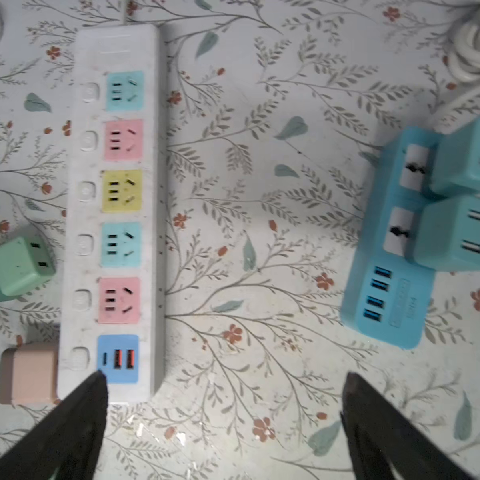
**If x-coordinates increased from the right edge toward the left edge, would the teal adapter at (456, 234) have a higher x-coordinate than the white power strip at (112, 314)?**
no

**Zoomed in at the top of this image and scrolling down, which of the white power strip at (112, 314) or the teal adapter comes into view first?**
the teal adapter

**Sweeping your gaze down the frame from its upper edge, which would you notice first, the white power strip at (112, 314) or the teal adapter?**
the teal adapter

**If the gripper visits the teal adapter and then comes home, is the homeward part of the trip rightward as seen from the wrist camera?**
no

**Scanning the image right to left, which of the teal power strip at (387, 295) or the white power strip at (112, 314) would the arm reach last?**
the white power strip

